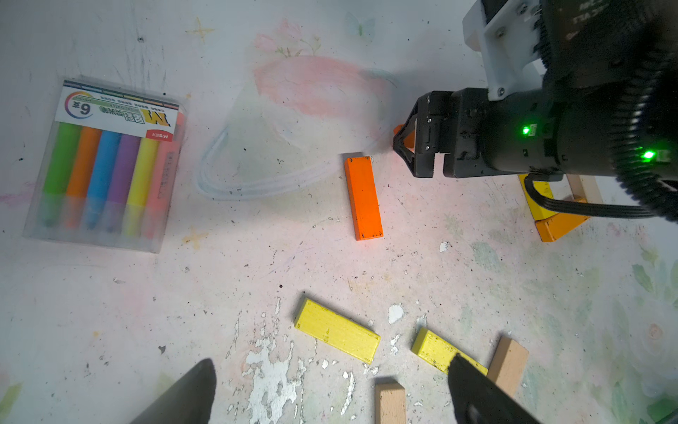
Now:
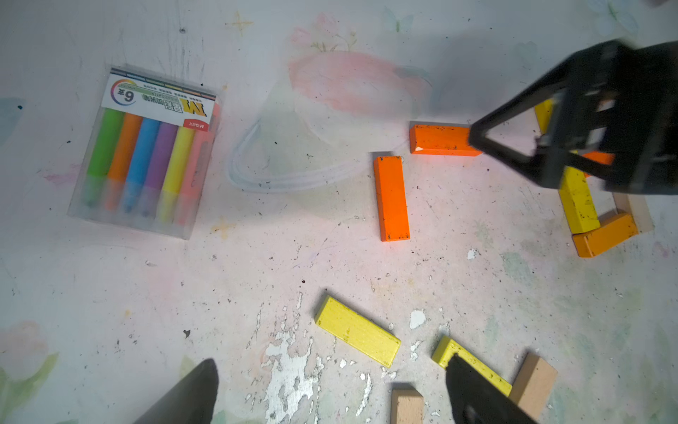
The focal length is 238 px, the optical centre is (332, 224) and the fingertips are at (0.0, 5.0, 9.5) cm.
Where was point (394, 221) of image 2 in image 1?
[367, 219]
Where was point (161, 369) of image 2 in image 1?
[137, 389]
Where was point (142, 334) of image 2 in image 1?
[114, 354]
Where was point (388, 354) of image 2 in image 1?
[369, 350]
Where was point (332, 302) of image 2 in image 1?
[310, 305]
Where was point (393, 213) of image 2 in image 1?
[366, 212]
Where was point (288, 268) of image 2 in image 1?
[265, 274]
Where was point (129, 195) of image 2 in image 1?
[91, 211]
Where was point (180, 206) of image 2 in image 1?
[148, 219]
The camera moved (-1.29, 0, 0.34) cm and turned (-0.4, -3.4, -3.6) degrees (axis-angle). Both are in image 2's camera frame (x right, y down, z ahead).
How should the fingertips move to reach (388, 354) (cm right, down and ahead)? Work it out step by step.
In image 1: (369, 350)
Lens distortion: small
With the camera's turn undone = (369, 350) rotated by (0.4, 3.4, 3.6) degrees = (375, 352)
Disparity in x = 375 − 388 = -13 px
Pixels from centre = 375 − 332 = 43 px
Depth = (focal length × move right − pixels from centre × move ahead) ÷ disparity = (238 × (-1.29) − 43 × 0.34) ÷ (-13) = (-307.02 − 14.62) ÷ (-13) = -321.64 ÷ (-13) = 24.7 cm
Right of the camera ≈ 5.9 cm
Down from the camera ≈ 12.5 cm
Offset = (right, down, depth) − fingertips = (5.9, 12.5, 24.7) − (0.0, 5.0, 9.5) = (5.9, 7.5, 15.2) cm
Is that point where the fingertips would close? no
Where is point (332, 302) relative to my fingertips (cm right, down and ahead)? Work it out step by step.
In image 1: (310, 305)
Lens distortion: small
With the camera's turn undone = (310, 305) rotated by (0.4, 3.4, 3.6) degrees = (319, 302)
Disparity in x = 319 − 332 = -13 px
Pixels from centre = 319 − 332 = -13 px
Depth = (focal length × move right − pixels from centre × move ahead) ÷ disparity = (238 × (-1.29) − (-13) × 0.34) ÷ (-13) = (-307.02 − (-4.42)) ÷ (-13) = -302.6 ÷ (-13) = 23.3 cm
Right of the camera ≈ 0.0 cm
Down from the camera ≈ 7.1 cm
Offset = (right, down, depth) − fingertips = (0.0, 7.1, 23.3) − (0.0, 5.0, 9.5) = (0.0, 2.1, 13.8) cm
Is that point where the fingertips would close? no
